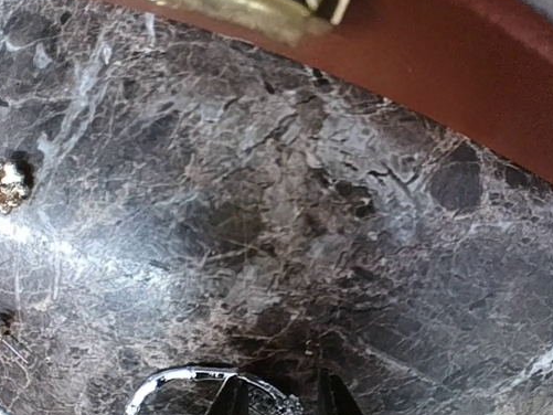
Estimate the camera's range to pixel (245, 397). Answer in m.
0.090 meters.

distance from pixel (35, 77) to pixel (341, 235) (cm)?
8.7 centimeters.

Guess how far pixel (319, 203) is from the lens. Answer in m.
0.088 meters.

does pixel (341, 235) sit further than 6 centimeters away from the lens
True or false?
True.

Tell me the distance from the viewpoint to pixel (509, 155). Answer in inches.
3.3 inches.

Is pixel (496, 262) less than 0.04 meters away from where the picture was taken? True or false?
False.

